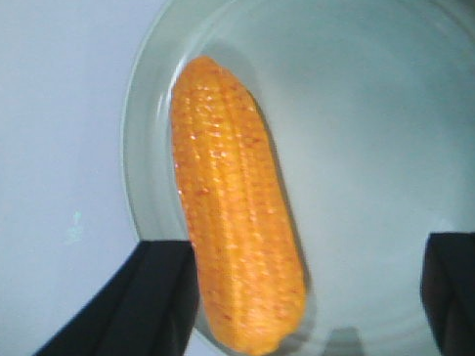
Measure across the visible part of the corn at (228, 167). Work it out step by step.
True size ≈ 13.1 cm
Endpoints: (205, 57), (269, 354)
Apparent size = √((269 - 205)² + (354 - 57)²) = 304 px
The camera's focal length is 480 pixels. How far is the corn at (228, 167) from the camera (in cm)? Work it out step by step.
Depth = focal length × true size / apparent size = 480 × 13.1 / 304 = 20.7 cm
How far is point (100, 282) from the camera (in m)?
0.30
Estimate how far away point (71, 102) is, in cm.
29.7
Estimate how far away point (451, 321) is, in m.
0.10
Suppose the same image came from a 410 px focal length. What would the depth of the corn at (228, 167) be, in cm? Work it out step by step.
Depth = focal length × true size / apparent size = 410 × 13.1 / 304 = 17.7 cm
